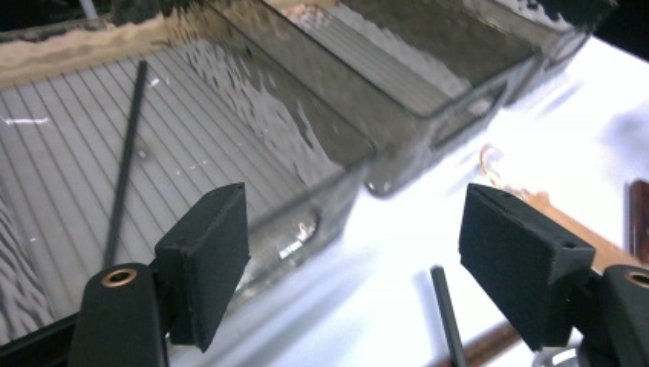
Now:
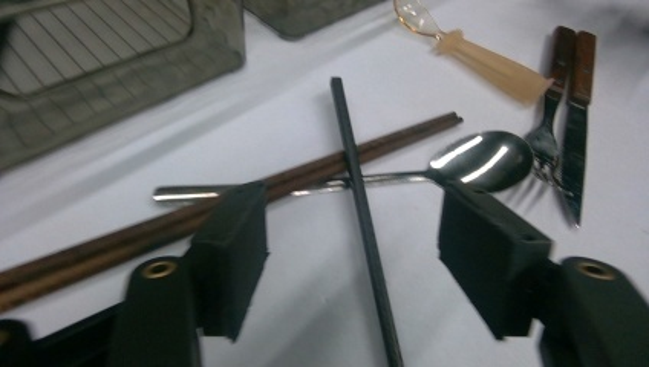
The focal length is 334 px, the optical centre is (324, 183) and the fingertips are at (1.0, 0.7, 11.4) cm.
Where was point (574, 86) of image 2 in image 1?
out of view
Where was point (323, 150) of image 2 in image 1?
[428, 349]
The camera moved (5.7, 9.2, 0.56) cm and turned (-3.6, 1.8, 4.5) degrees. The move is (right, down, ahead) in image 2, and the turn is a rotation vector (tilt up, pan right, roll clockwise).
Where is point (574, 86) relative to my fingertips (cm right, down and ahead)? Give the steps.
Same point in image 1: out of view, so can't triangulate
Depth by eye ≈ 23.1 cm
Right of the camera ≈ 17.5 cm
Down from the camera ≈ -6.8 cm
Offset = (right, down, depth) − fingertips = (17.5, -6.8, 23.1) − (1.0, 0.7, 11.4) = (16.5, -7.5, 11.7) cm
Between the fingers? no
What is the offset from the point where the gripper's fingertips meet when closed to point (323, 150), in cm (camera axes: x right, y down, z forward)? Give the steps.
Same point in image 1: (428, 349)
Lens distortion: small
Corrected for the turn = (428, 349) rotated by (3.6, -1.8, -4.5) degrees = (425, 314)
Shift in y = 314 − 150 = 164 px
Pixels from centre = 314 − 183 = 131 px
Depth = (focal length × move down − pixels from centre × move ahead) ÷ shift = (334 × 9.2 − 131 × 0.56) ÷ 164 = (3072.8 − 73.36) ÷ 164 = 2999.44 ÷ 164 = 18.3 cm
Right of the camera = (x − centre x) × depth ÷ focal length = (323 − 324) × 18.3 ÷ 334 = -0.1 cm
Down from the camera = (y − centre y) × depth ÷ focal length = (150 − 183) × 18.3 ÷ 334 = -1.8 cm
Offset = (right, down, depth) − fingertips = (-0.1, -1.8, 18.3) − (1.0, 0.7, 11.4) = (-1.1, -2.5, 6.9) cm
Between the fingers? no
